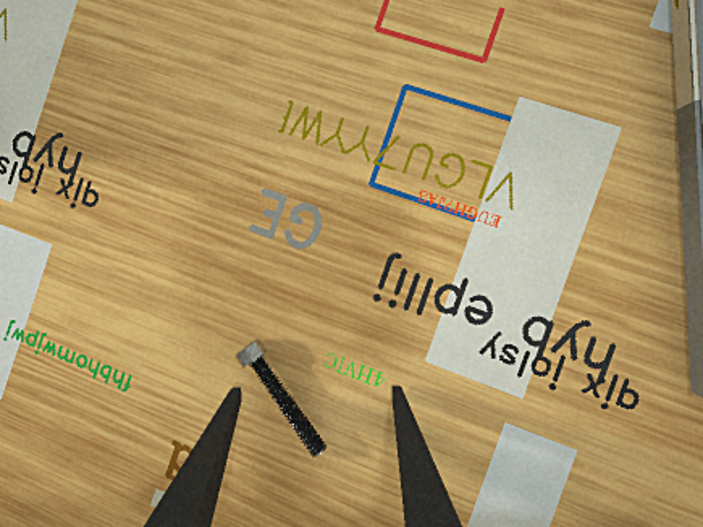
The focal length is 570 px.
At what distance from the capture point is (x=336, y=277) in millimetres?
151

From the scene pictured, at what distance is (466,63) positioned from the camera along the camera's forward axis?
14.4 centimetres

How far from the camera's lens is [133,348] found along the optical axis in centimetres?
15.9

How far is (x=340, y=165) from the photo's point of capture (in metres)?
0.149

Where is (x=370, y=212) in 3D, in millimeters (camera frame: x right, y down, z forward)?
(5, -14, 149)

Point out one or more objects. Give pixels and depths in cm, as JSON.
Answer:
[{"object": "bolt", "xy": [282, 396], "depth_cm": 14.9}]

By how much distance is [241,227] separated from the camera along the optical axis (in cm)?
15.4

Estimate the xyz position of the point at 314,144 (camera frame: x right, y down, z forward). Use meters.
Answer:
(-0.010, -0.032, 0.150)

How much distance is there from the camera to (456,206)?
0.146 metres

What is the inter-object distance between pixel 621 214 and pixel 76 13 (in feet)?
0.514

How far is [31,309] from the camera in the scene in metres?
0.163

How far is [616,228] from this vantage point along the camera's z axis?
0.463 feet
